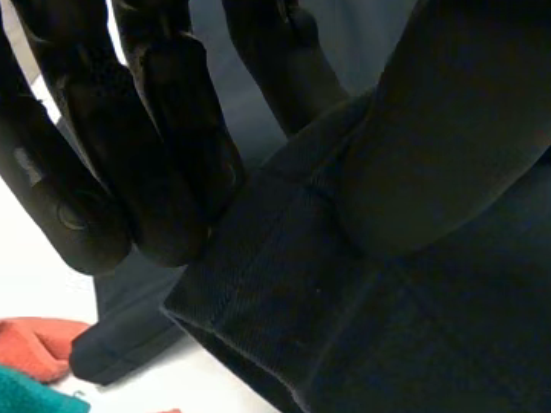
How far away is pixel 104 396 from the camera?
1.079 feet

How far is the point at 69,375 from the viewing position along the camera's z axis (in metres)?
0.354

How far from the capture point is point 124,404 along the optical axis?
32.0cm

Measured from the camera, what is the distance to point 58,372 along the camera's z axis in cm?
35.0

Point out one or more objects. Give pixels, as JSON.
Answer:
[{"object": "shorts", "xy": [482, 361]}]

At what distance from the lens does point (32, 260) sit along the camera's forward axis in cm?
48.4

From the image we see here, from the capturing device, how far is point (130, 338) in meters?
0.326

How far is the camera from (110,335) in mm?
330
